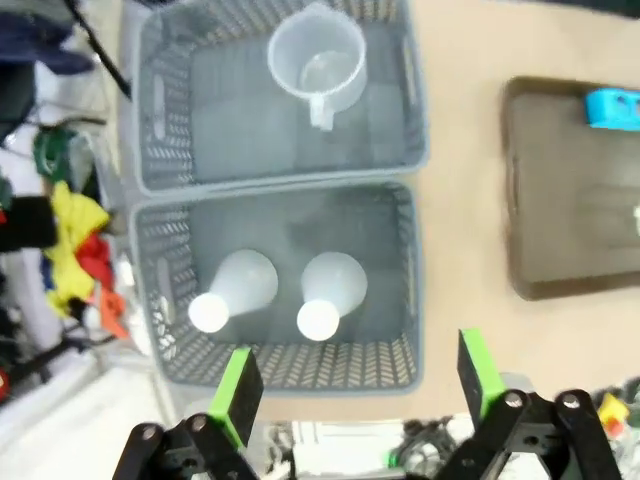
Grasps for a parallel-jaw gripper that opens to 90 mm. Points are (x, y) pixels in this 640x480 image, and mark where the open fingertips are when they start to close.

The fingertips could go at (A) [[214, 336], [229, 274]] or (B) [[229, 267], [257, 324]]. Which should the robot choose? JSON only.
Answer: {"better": "A", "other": "slips"}

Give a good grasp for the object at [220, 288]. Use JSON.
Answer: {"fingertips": [[209, 277], [242, 320]]}

